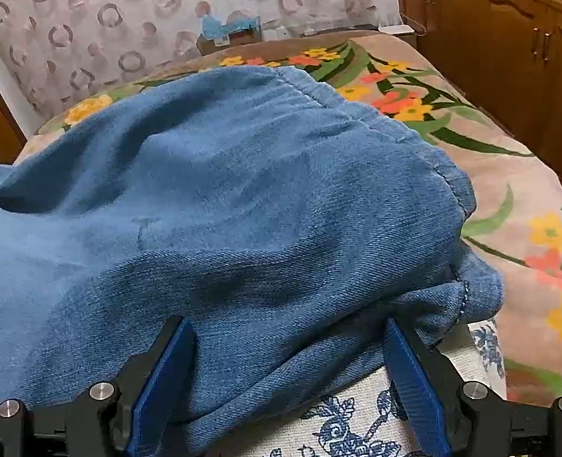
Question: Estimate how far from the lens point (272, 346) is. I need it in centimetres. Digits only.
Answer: 10.1

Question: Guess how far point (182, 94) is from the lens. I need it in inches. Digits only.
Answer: 7.2

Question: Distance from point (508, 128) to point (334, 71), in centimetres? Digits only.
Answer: 79.5

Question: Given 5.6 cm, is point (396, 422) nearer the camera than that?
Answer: No

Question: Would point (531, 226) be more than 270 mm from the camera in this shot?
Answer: Yes

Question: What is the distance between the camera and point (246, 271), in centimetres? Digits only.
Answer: 10.5

